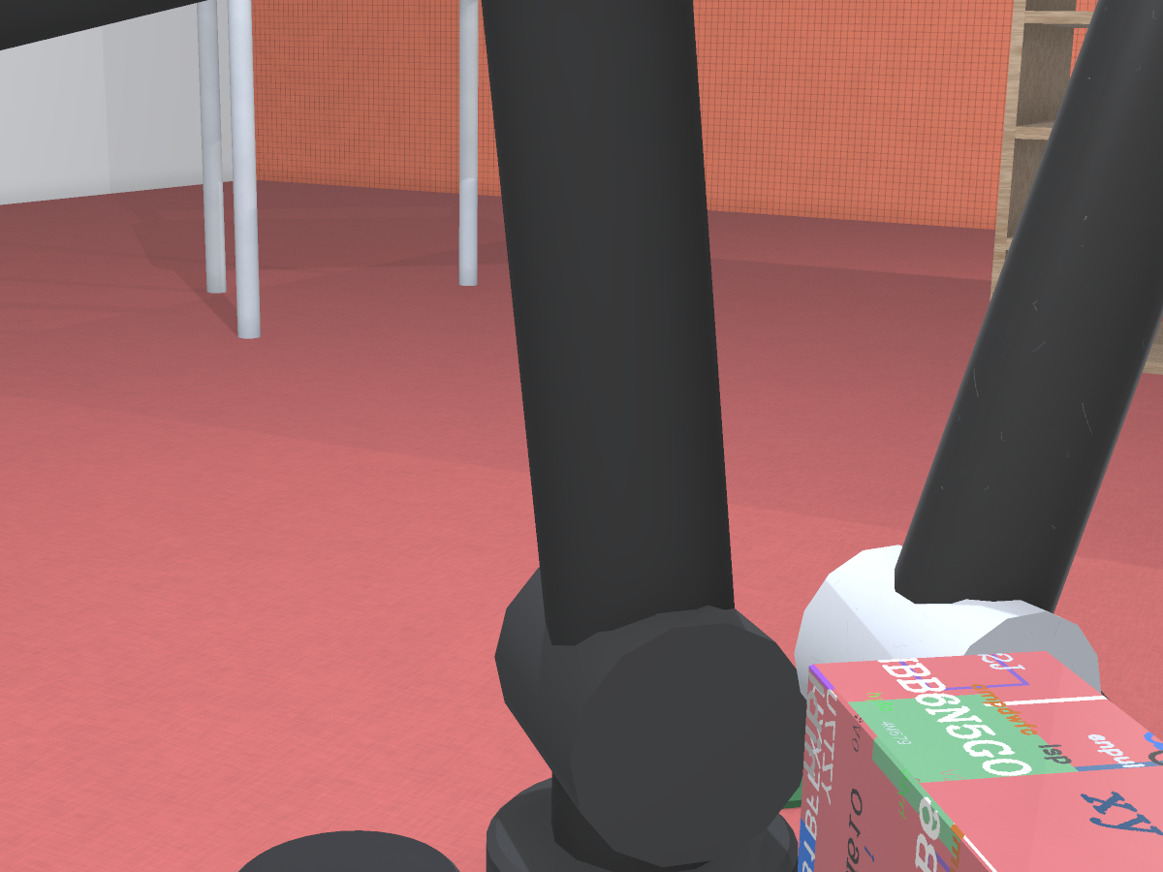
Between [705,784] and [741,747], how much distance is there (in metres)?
0.020

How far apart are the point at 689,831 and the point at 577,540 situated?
0.125m

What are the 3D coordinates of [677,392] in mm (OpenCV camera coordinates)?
(37, -16, 613)

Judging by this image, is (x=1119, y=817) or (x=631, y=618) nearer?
(x=1119, y=817)

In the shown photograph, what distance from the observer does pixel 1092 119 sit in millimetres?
471

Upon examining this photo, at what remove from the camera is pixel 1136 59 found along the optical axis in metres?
0.465

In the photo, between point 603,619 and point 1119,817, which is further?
point 603,619

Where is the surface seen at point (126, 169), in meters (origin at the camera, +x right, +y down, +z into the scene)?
(-1.079, -0.633, 3.830)

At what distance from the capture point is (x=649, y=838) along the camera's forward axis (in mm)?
634

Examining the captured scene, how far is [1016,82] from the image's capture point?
189.9cm

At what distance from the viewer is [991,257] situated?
2942 millimetres

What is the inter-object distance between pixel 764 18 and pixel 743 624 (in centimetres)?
307.6

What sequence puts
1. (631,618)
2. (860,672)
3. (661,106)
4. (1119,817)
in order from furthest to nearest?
(631,618) → (661,106) → (860,672) → (1119,817)

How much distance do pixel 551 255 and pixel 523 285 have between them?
0.021 metres

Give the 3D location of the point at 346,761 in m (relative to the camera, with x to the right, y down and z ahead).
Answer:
(-0.122, 0.169, 0.838)

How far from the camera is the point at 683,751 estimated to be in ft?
2.067

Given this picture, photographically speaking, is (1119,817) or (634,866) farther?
(634,866)

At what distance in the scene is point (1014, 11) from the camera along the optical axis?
1883mm

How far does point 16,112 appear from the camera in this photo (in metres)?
3.506

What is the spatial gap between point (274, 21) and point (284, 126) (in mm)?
262

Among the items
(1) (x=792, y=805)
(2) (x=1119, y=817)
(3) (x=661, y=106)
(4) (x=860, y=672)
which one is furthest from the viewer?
(1) (x=792, y=805)

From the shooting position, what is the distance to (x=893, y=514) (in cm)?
130.1
